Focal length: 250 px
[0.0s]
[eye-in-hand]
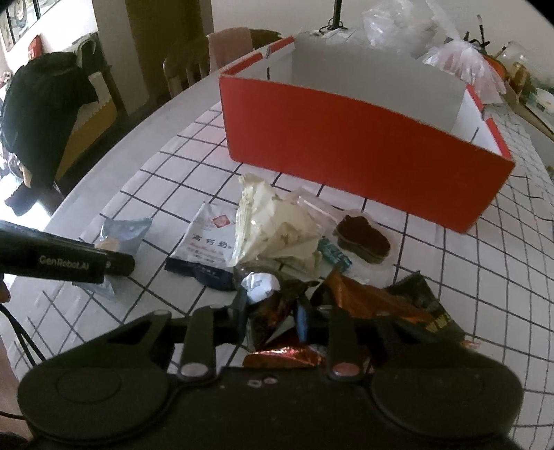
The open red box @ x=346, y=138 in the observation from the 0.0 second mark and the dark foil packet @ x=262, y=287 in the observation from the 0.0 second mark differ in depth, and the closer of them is the dark foil packet.
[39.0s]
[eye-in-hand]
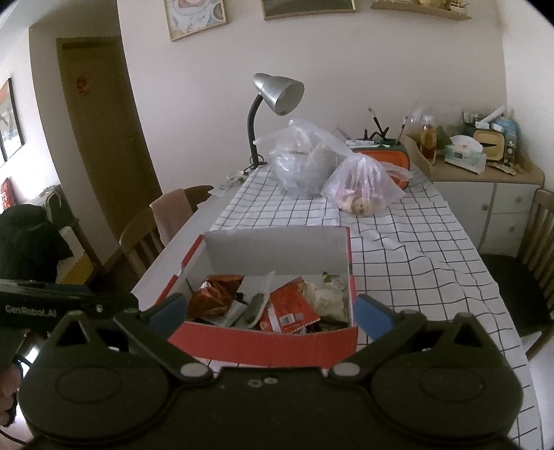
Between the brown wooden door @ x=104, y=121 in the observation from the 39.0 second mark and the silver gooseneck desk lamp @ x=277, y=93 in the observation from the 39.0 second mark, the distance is 206.2 centimetres.
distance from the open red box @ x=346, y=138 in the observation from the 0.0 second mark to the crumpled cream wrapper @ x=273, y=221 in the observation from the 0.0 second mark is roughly 10.1 centimetres
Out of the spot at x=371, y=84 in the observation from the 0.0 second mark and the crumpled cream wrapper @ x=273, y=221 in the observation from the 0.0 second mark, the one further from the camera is the spot at x=371, y=84 in the observation from the 0.0 second mark.
